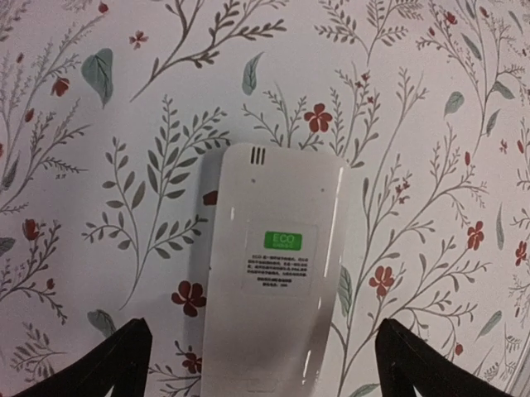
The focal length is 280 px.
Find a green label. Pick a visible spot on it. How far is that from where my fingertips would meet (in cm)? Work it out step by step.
Where the fingertips would meet: pixel (263, 340), depth ≈ 9.3 cm
Green label: pixel (277, 240), depth ≈ 10.9 cm
Forward = object depth - fingertip depth = 10.9 - 9.3 = 1.6 cm
Right of the fingertips ≈ 0.5 cm
Down from the fingertips ≈ -3.5 cm
Distance = sqrt(forward^2 + right^2 + down^2) = sqrt(1.6^2 + 0.5^2 + (-3.5)^2) = 3.9 cm
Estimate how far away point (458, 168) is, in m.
0.140
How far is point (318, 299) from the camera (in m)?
0.111
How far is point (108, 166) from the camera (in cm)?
12.0
